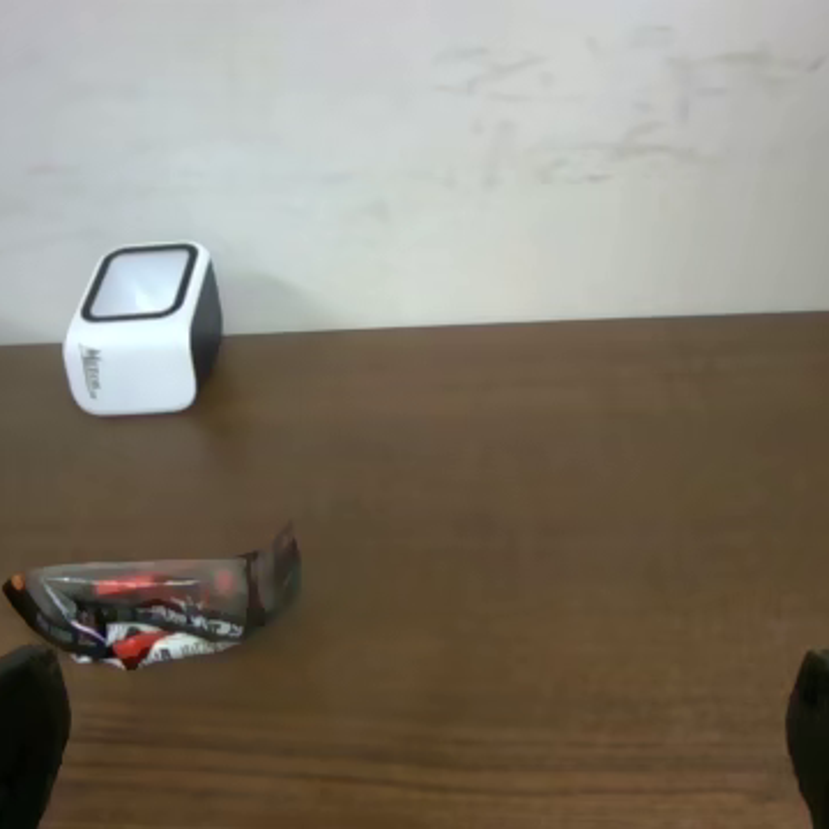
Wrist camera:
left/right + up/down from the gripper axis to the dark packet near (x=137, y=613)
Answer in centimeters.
left 12.4 cm / down 14.0 cm

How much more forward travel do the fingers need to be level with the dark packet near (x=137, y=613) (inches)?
7.1 in

